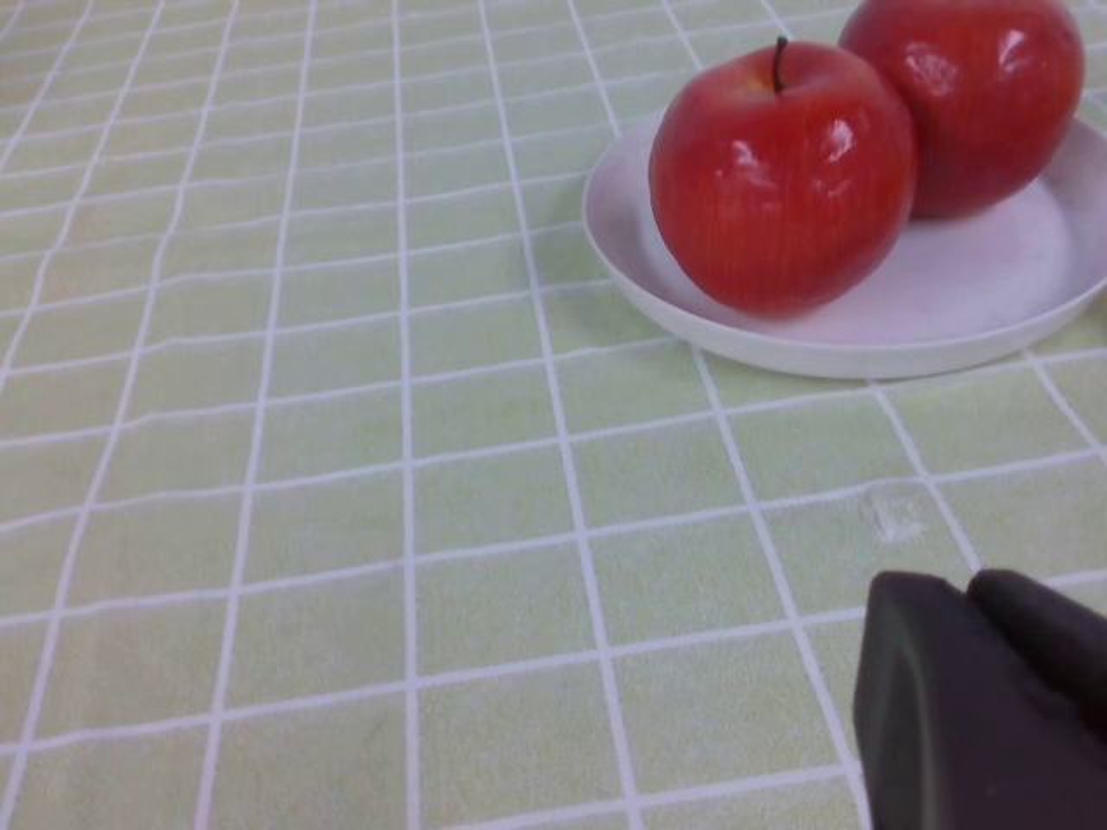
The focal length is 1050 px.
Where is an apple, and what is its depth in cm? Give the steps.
Position in the image: (782, 154)
Opposite edges: (660, 230), (912, 124)
Apparent size = √((912 − 660)² + (230 − 124)²) = 273 px
Actual size ≈ 8.0 cm
Depth = focal length × actual size ÷ apparent size = 1050 × 8.0 ÷ 273 = 30.8 cm
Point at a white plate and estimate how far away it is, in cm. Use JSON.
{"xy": [974, 289], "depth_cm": 35.0}
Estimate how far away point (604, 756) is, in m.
0.24
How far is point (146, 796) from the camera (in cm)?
24.7
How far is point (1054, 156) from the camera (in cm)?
38.6
